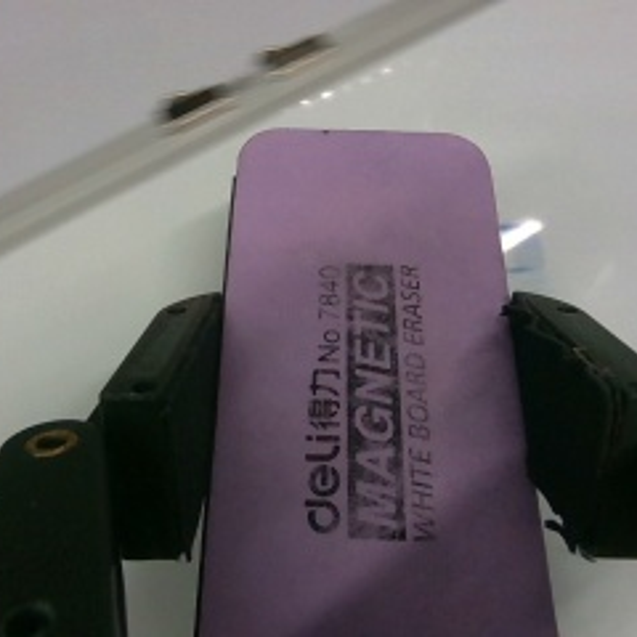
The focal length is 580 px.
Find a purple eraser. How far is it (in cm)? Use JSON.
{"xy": [375, 540], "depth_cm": 7.6}
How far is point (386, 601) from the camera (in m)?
0.073
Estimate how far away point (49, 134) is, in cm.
17.7
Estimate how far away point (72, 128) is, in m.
0.177
